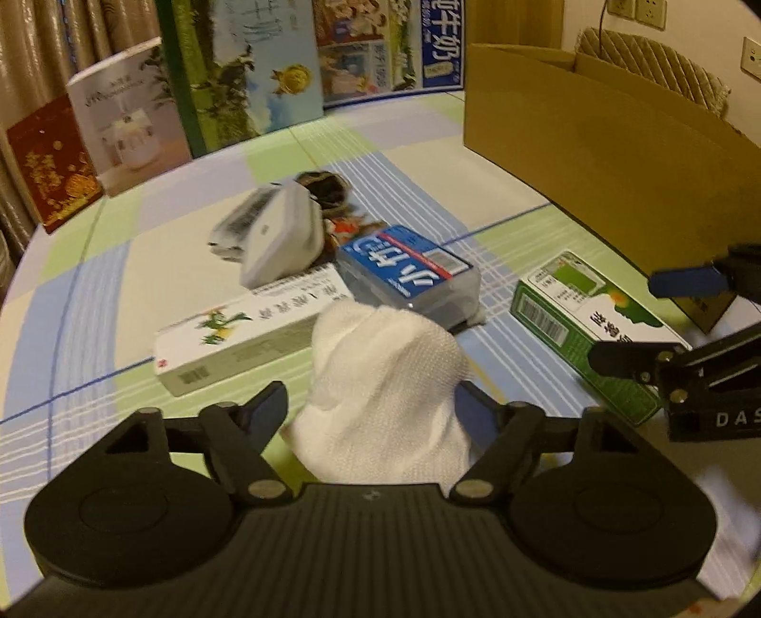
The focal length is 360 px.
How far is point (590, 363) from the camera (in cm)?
14.7
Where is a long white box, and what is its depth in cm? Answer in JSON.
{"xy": [248, 333], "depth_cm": 19.1}
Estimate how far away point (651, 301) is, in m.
0.21
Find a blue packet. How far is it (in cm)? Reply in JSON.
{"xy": [408, 271], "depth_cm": 19.5}
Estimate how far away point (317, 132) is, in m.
0.44
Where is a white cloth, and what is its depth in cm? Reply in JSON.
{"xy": [385, 380], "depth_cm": 13.0}
